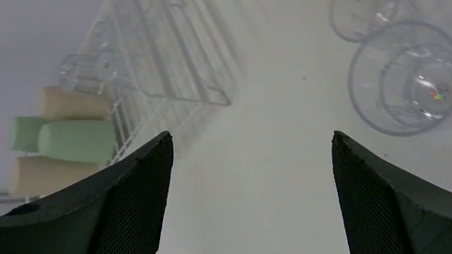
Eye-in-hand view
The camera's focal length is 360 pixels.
Is the green tumbler at [72, 141]'s width under 50mm? Yes or no?

No

How far is the dish rack at [172, 63] to the green tumbler at [72, 141]? Use a full sentence.

The direct distance between the dish rack at [172, 63] and the green tumbler at [72, 141] works out to 209mm.

What distance is the green tumbler at [72, 141] from the camera at? Use a full sentence.

The range from the camera to the green tumbler at [72, 141] is 592mm.

Find the depth of the dish rack at [172, 63]. Use a full sentence.

The dish rack at [172, 63] appears at a camera distance of 602mm.

